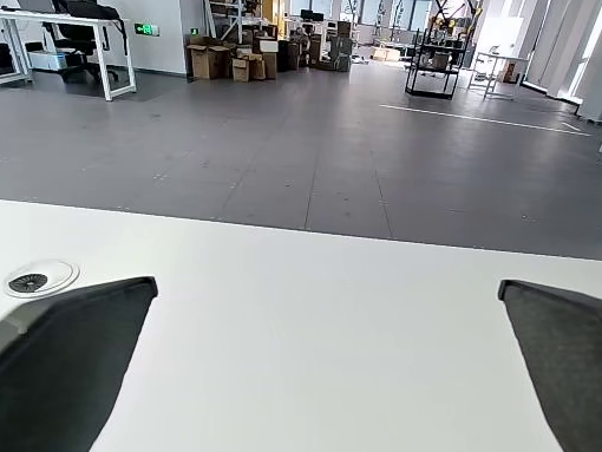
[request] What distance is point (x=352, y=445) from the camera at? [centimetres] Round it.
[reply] 23 cm
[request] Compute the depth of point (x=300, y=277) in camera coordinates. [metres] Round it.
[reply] 0.38 m
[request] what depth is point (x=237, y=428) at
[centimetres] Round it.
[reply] 24 cm
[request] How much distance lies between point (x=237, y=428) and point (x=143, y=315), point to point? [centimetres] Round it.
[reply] 18 cm
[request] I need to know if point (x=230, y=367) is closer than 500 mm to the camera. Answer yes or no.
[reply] Yes
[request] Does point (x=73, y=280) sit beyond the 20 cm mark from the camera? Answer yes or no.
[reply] Yes
